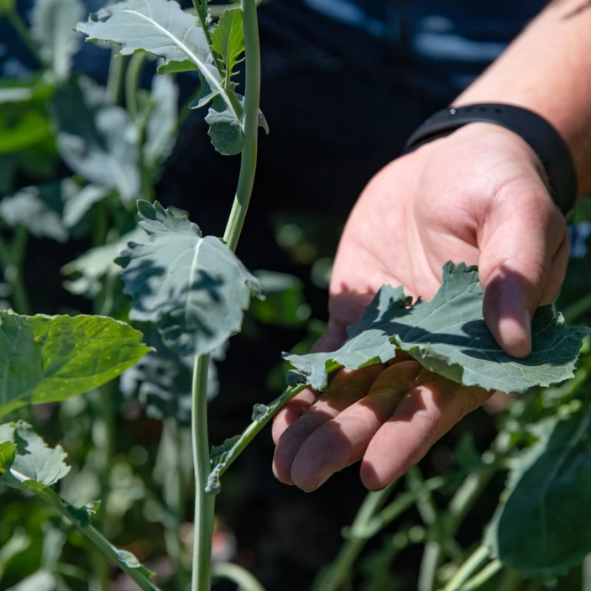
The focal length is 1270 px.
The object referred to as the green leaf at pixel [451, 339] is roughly 105mm long.
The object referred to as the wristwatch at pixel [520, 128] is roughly 67mm long.
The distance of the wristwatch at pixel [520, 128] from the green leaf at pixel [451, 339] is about 143mm.
